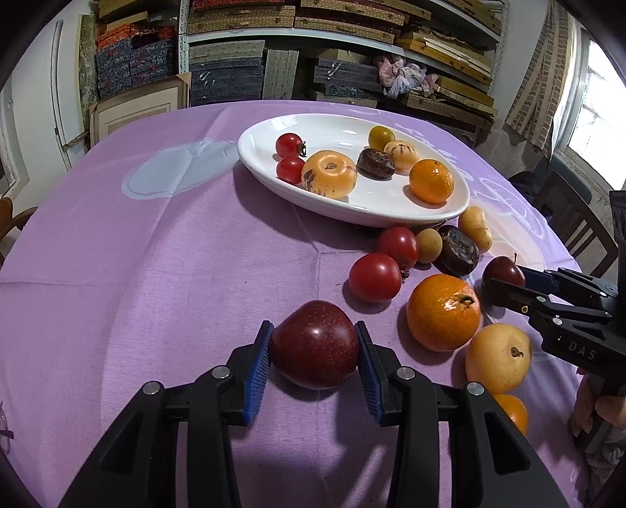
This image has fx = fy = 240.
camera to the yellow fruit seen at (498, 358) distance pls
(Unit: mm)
95 mm
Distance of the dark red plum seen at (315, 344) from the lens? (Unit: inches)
3.7 in
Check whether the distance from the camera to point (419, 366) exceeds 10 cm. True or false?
true
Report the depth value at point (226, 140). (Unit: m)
0.301 m
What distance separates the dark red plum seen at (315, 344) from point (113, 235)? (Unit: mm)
206 mm
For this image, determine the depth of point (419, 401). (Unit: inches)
2.4 in
